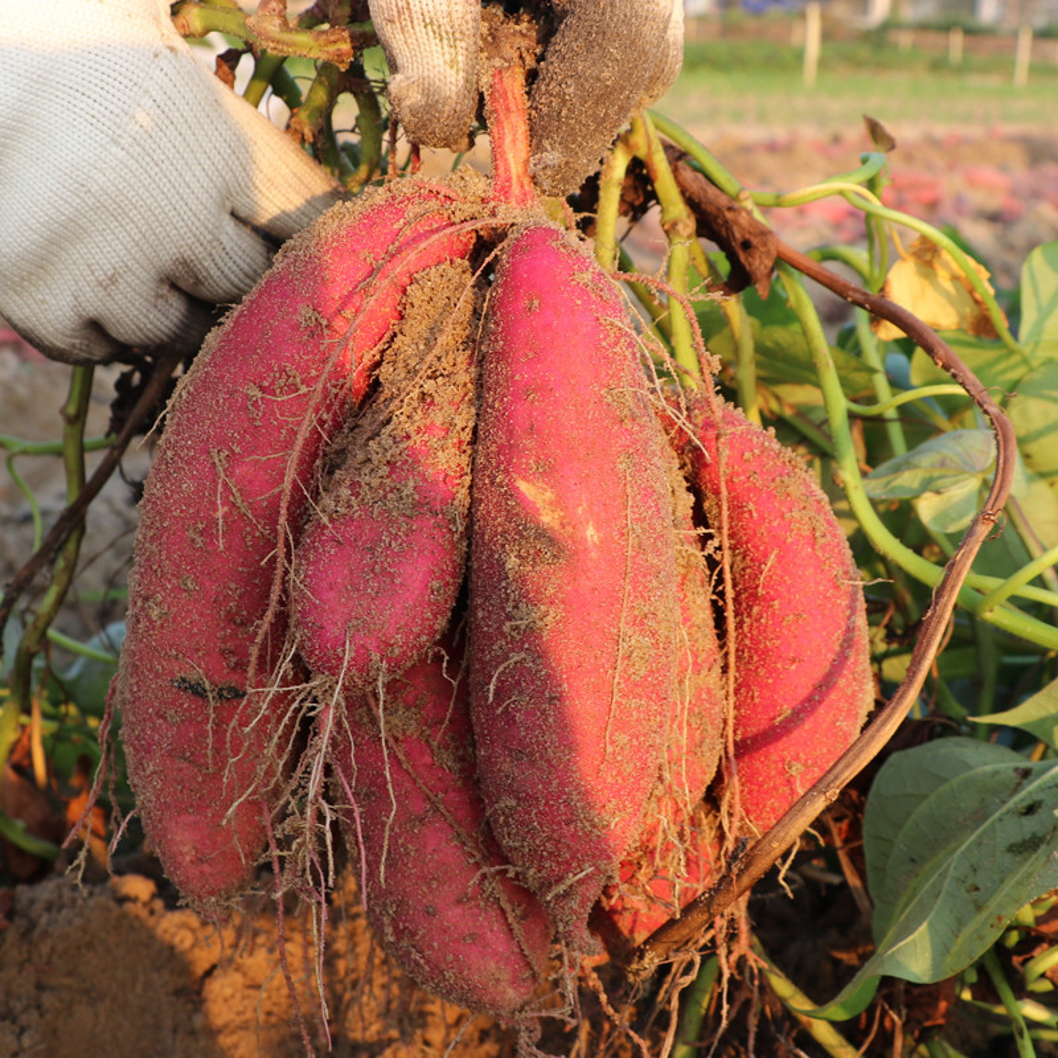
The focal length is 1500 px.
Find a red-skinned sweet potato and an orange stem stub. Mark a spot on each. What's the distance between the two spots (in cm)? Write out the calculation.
Red-skinned sweet potato: pixel (246, 525), depth ≈ 39.3 cm
Orange stem stub: pixel (509, 111), depth ≈ 41.2 cm
Difference in the image plane ≈ 13.3 cm
Depth difference = 41.2 - 39.3 = 1.9 cm
Total distance = sqrt(difference in the image plane^2 + depth difference^2) = sqrt(13.3^2 + 1.9^2) = 13.4 cm
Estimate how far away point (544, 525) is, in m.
0.373
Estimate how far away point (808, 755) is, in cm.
40.5
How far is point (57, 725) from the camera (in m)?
0.595
